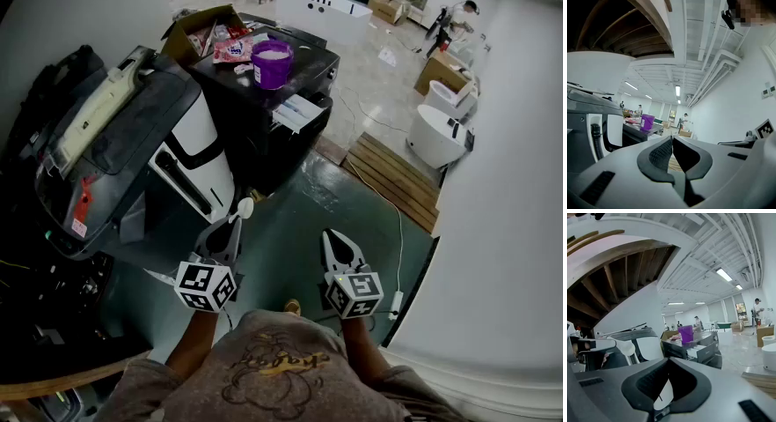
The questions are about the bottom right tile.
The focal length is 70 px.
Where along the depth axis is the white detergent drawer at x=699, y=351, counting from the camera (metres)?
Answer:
0.48
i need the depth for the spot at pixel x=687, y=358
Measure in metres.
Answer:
0.62
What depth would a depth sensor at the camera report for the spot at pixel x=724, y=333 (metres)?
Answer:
2.73
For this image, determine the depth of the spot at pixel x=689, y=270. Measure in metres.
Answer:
2.19
